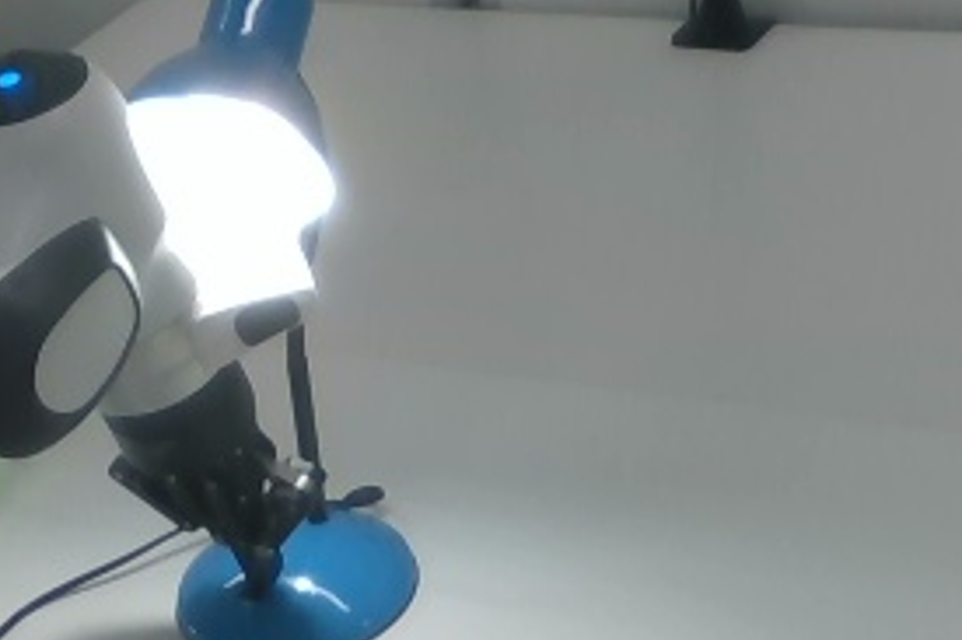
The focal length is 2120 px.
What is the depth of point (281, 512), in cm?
111.0
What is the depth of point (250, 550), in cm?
116.4
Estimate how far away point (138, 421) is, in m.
1.04
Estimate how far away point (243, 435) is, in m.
1.08
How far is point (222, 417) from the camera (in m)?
1.06
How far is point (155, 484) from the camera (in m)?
1.15
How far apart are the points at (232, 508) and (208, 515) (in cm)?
2.5
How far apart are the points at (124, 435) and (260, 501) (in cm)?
11.3
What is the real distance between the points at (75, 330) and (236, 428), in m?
0.17
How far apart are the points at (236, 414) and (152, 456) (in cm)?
4.7
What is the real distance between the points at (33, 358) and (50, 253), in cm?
4.8
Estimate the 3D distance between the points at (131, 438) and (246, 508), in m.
0.10
